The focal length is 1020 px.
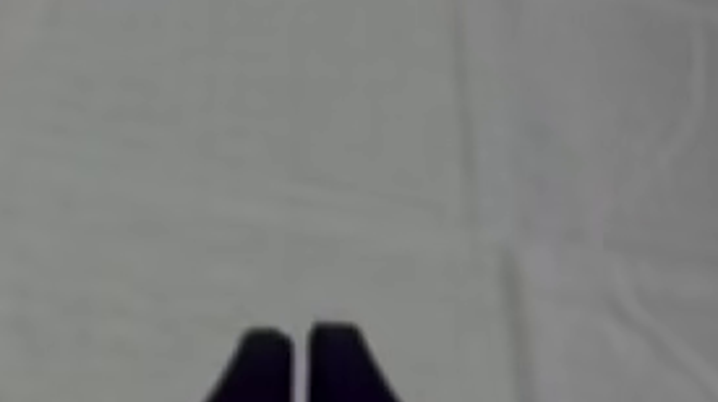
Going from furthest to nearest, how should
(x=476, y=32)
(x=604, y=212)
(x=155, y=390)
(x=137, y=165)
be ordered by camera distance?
(x=476, y=32)
(x=604, y=212)
(x=137, y=165)
(x=155, y=390)

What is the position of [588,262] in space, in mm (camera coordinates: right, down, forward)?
(83, 22, 363)

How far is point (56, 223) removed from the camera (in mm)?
317

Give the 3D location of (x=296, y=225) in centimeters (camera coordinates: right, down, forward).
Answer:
(-2.1, 0.8, 34.1)

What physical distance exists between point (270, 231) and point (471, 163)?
0.286 ft

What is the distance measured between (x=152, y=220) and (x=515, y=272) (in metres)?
0.126

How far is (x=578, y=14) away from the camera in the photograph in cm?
46.1

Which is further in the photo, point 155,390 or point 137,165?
point 137,165

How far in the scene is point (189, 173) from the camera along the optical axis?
34.4cm

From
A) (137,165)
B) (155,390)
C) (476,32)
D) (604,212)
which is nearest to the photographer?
(155,390)

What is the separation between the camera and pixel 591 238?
1.219ft

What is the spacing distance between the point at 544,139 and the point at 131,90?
0.161 m

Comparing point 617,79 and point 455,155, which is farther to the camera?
point 617,79

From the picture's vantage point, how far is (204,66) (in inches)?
14.95

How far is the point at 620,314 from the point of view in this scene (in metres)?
0.349

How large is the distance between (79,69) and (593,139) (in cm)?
20.5

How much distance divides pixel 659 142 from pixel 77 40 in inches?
9.47

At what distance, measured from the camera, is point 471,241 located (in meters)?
0.356

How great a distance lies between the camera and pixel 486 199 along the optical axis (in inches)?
14.62

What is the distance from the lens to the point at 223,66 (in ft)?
1.253

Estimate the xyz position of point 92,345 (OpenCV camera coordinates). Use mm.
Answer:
(-79, 43, 292)

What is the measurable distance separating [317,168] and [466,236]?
0.058 meters

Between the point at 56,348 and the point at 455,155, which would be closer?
the point at 56,348
